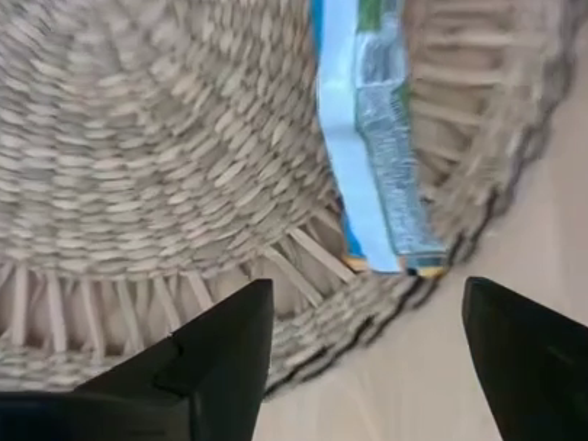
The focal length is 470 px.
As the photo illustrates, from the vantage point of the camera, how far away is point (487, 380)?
0.089 m

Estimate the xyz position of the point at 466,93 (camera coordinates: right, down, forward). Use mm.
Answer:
(72, -53, 192)

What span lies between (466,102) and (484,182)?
3.5 centimetres

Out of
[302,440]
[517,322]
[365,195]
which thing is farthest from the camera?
[302,440]

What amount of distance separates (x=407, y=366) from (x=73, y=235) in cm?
15.5

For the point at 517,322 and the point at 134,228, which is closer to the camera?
the point at 517,322

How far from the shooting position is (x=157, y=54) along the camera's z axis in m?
0.187

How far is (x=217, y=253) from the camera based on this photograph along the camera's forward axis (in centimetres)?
19.9

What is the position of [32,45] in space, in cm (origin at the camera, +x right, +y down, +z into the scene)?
(-10.2, -6.8, 18.5)

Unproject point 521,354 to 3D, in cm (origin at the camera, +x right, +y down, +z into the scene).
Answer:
(3.8, 2.2, 7.6)

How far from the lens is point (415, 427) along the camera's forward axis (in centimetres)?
21.7

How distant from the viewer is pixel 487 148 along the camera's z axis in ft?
0.643

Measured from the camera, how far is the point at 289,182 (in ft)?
0.643

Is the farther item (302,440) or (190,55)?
(302,440)

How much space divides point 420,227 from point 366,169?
1.31 inches

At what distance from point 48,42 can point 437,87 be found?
0.156 m

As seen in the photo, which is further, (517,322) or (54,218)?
(54,218)

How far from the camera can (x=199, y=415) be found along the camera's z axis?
0.218ft

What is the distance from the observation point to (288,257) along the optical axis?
0.656ft

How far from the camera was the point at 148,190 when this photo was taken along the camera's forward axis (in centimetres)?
19.5

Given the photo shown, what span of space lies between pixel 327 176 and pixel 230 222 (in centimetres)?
4.5

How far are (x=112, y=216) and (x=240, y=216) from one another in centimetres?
5.2

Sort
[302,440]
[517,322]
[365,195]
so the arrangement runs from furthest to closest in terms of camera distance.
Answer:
[302,440] → [365,195] → [517,322]
